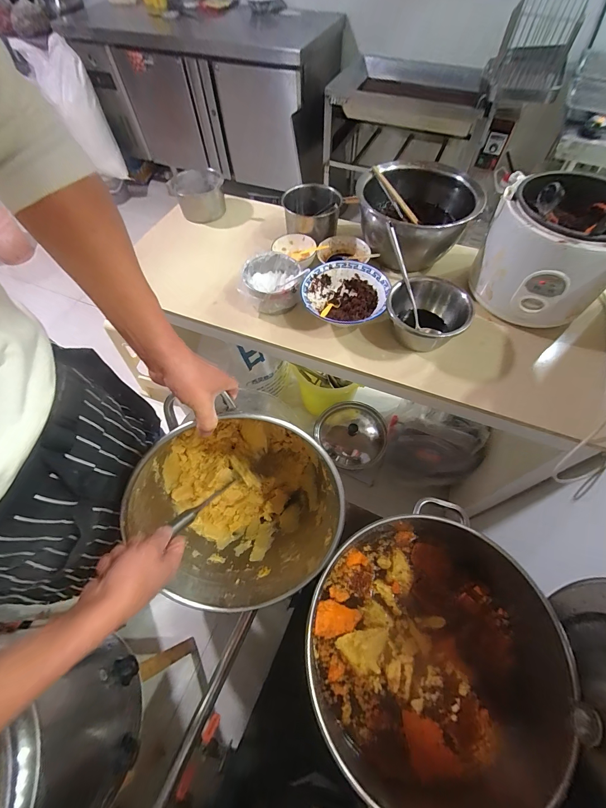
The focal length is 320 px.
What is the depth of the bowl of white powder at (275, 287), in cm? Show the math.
Endpoints: (242, 271), (308, 270)
Real span: about 15.9 cm
Apparent span = sqrt((308 - 242)^2 + (271 - 270)^2) = 66 px
Distance = focal length * real span / apparent span = 320 * 15.9 / 66 = 77.1 cm
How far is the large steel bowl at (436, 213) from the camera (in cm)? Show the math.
Endpoints: (358, 203), (486, 203)
Real span: about 32.5 cm
Apparent span = 486 - 358 = 128 px
Distance = focal length * real span / apparent span = 320 * 32.5 / 128 = 81.2 cm
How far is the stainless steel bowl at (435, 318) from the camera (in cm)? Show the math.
Endpoints: (386, 310), (474, 310)
Real span: about 18.7 cm
Apparent span = 474 - 386 = 88 px
Distance = focal length * real span / apparent span = 320 * 18.7 / 88 = 68.0 cm
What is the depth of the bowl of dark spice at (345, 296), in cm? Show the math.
Endpoints: (300, 291), (390, 291)
Real span: about 20.9 cm
Apparent span = 390 - 300 = 90 px
Distance = focal length * real span / apparent span = 320 * 20.9 / 90 = 74.3 cm
